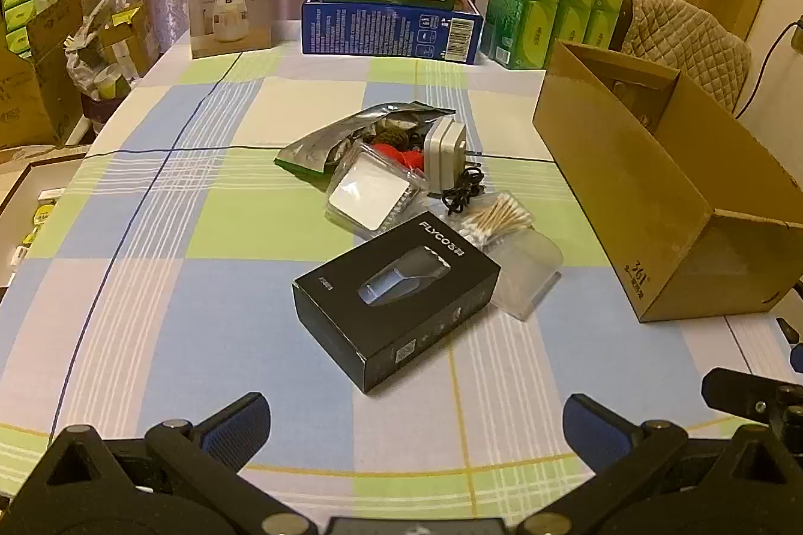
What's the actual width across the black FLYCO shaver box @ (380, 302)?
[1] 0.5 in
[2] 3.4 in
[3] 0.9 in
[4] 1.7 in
[2] 3.4 in

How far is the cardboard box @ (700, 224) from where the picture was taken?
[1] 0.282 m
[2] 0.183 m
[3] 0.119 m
[1] 0.282 m

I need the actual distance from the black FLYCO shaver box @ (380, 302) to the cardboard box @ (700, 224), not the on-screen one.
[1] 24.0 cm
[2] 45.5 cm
[1] 24.0 cm

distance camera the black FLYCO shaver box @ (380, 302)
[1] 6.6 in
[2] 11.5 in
[2] 11.5 in

